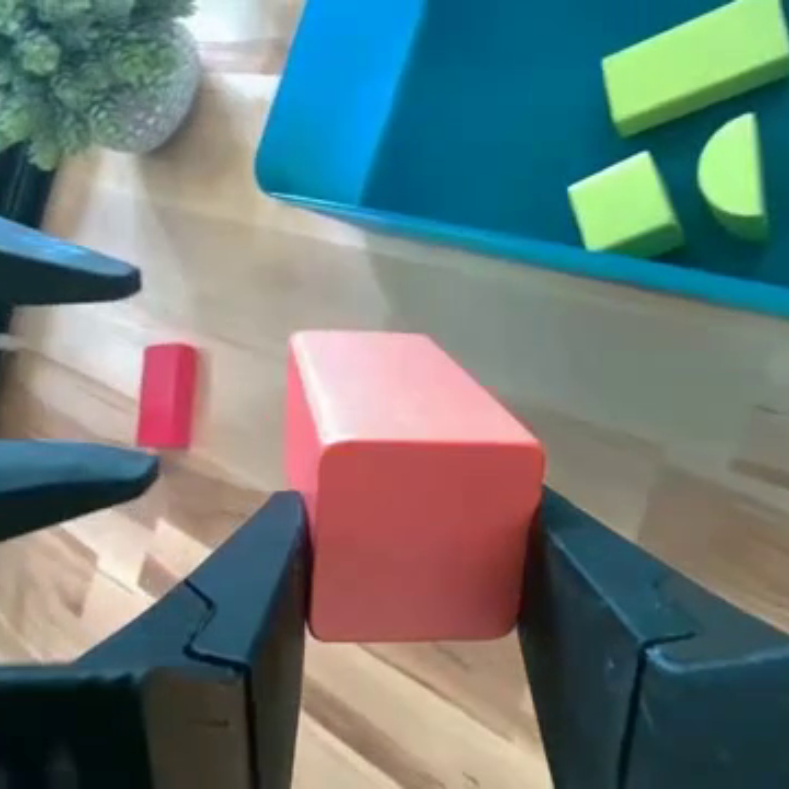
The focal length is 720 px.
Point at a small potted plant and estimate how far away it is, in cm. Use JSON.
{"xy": [86, 73], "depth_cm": 36.8}
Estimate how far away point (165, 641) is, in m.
0.062
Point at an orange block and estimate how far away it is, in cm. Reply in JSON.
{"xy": [417, 461], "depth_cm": 8.9}
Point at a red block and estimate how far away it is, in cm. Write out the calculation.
Position in the image: (169, 360)
Edges: (163, 448), (171, 346)
Apparent size = sqrt((171 - 163)**2 + (448 - 346)**2) = 102 px
True size ~ 5.9 cm
Distance = focal length * true size / apparent size = 720 * 5.9 / 102 = 41.6 cm
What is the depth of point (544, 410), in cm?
29.4
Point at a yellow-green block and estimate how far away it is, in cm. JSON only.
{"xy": [625, 220], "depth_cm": 25.5}
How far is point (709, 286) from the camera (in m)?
0.213
